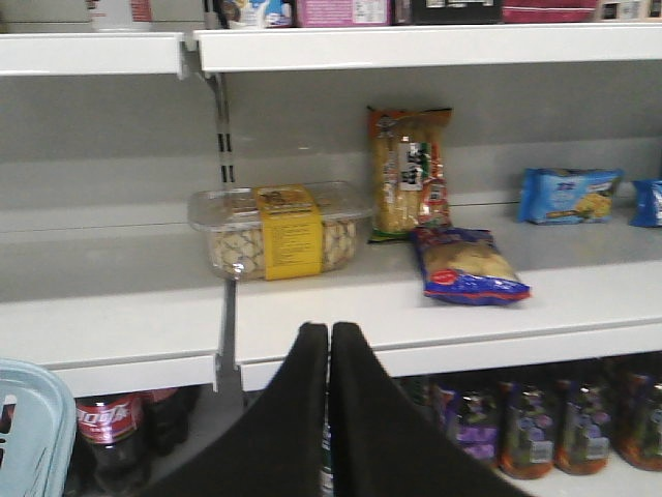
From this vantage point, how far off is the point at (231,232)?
Roughly 61.8 centimeters from the viewpoint.
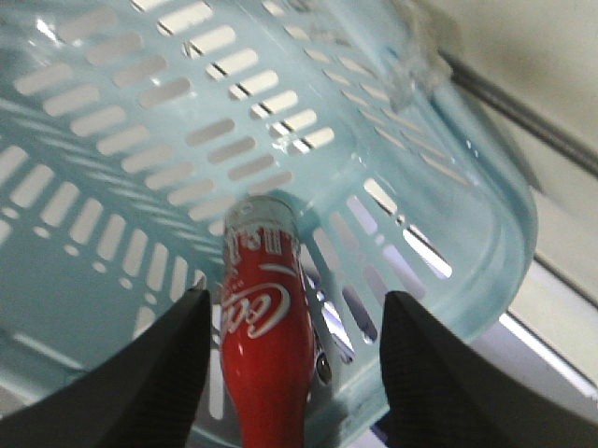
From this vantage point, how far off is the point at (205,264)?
Roughly 34.3 centimeters from the viewpoint.
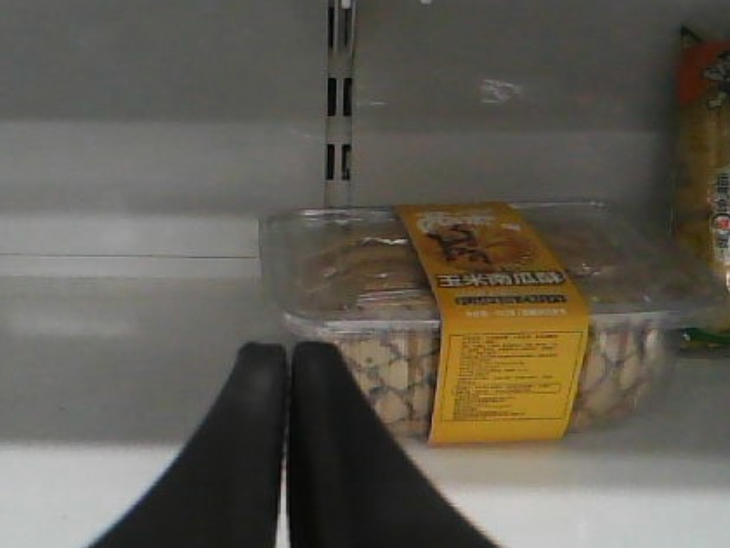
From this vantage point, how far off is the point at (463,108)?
Roughly 59.7 centimeters from the viewpoint.
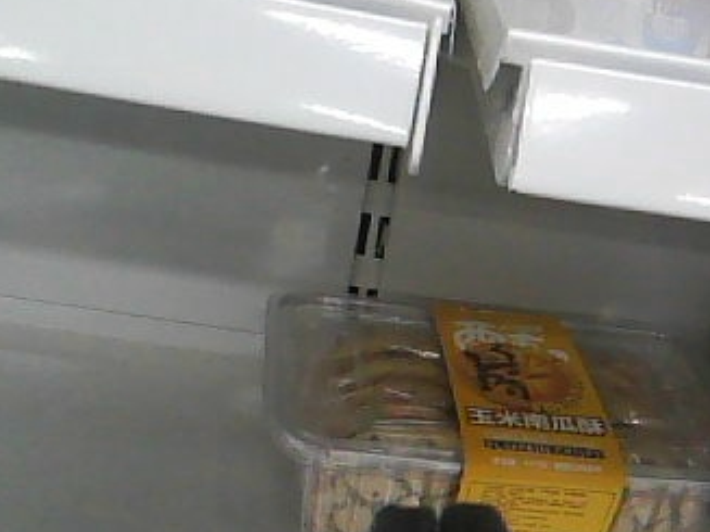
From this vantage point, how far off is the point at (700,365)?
Roughly 57.1 centimeters from the viewpoint.
